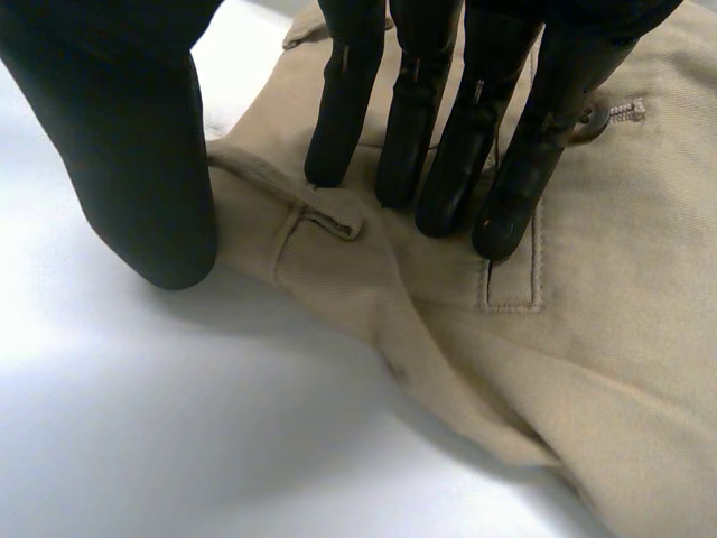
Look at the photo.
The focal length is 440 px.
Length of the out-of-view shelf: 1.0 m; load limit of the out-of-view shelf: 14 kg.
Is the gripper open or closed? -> Open.
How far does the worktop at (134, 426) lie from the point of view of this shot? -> 0.207 m
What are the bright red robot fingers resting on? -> The fingers are black, not red; they're on tan fabric.
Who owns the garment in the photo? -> Can't tell from the photo.
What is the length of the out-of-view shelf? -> The out-of-view shelf is 1.0 m long.
